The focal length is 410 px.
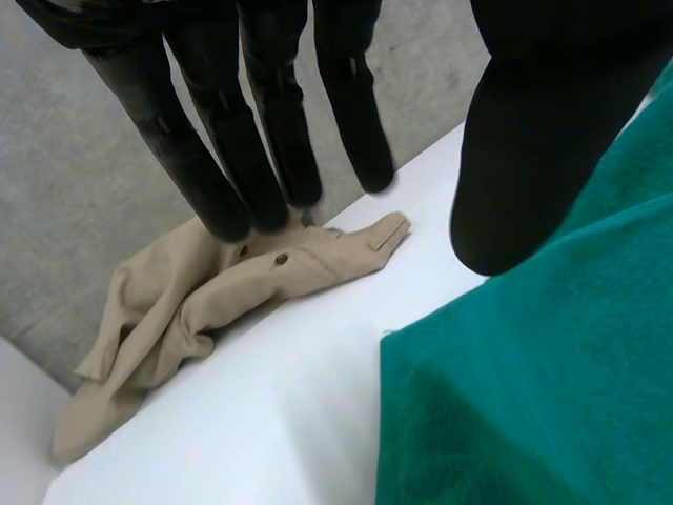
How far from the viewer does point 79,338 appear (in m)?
0.592

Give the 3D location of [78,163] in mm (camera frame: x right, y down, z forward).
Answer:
(-343, -122, 541)

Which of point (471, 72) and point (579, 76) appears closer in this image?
point (579, 76)

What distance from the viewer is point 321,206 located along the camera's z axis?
0.676 meters

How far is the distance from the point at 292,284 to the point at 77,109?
0.367 m

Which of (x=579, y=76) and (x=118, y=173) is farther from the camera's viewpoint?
(x=118, y=173)

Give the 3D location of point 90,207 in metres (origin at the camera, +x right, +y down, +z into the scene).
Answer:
(-0.335, -0.066, 0.558)

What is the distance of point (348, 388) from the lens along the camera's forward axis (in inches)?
13.91

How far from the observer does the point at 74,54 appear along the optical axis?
0.514 m

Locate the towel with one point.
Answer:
(525, 379)

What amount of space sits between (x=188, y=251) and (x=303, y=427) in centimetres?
25.0

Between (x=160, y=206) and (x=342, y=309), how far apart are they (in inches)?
12.80

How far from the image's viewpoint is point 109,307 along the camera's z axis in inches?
18.90

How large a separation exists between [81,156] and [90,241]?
115 mm

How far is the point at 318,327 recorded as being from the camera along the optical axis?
431 mm

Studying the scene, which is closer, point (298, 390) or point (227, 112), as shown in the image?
point (227, 112)

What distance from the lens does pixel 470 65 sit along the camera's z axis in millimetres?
710

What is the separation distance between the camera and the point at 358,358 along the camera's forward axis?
1.228 feet
